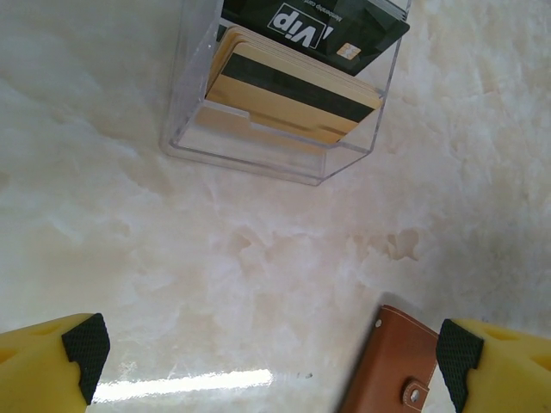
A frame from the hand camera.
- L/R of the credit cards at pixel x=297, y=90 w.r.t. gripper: right
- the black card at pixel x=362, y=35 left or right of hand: right
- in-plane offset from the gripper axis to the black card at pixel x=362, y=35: right by 0.05 m, then up by 0.08 m
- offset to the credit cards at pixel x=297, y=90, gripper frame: right by 0.01 m, then up by 0.05 m, then forward by 0.10 m
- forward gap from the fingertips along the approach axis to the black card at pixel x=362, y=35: 0.12 m
